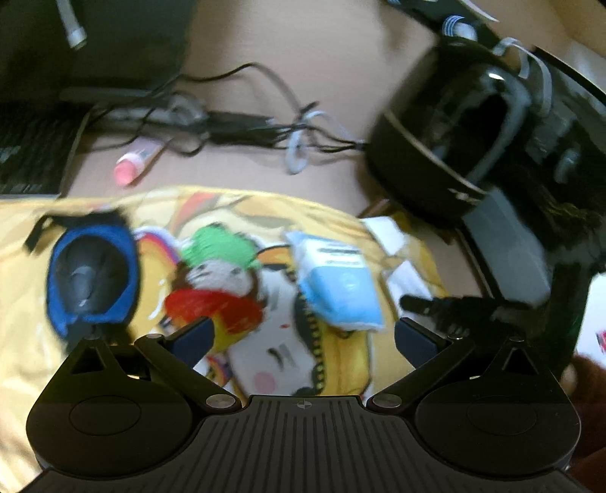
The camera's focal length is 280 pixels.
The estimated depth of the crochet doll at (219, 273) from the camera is 0.19 m.
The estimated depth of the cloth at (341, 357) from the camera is 0.26 m.
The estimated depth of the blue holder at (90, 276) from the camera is 0.18 m.
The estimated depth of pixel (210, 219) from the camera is 0.30 m.
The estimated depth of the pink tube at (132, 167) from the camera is 0.27 m.
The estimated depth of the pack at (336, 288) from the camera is 0.25 m.
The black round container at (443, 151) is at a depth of 0.30 m.
